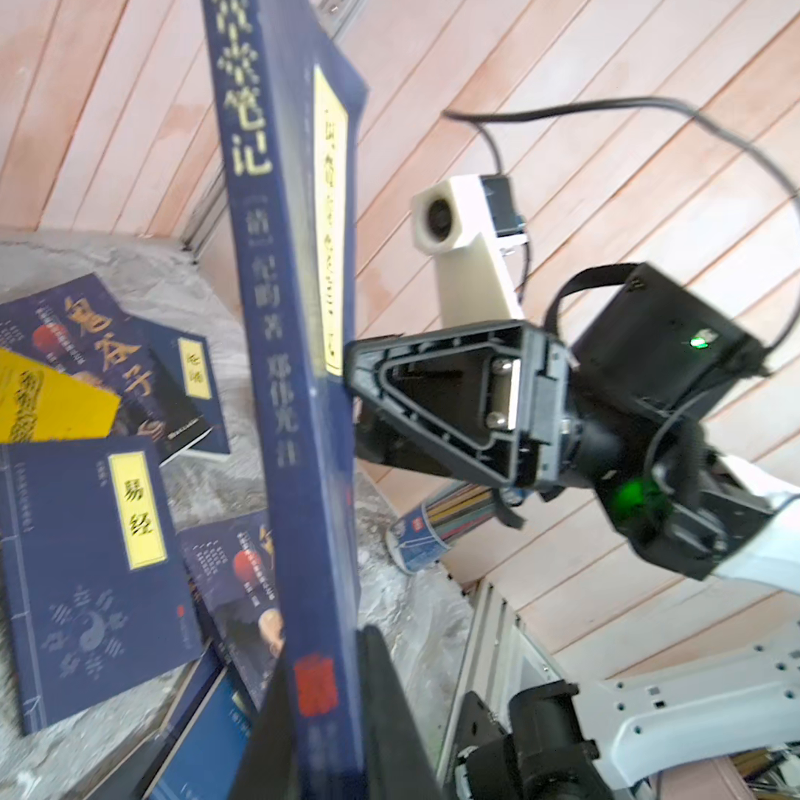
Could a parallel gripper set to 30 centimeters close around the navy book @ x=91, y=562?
Yes.
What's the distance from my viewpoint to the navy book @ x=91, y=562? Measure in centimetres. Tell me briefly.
The camera is 37.5 centimeters from the navy book @ x=91, y=562.
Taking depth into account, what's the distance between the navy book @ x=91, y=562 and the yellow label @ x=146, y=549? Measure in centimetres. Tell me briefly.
Around 4.4 centimeters, point to point.
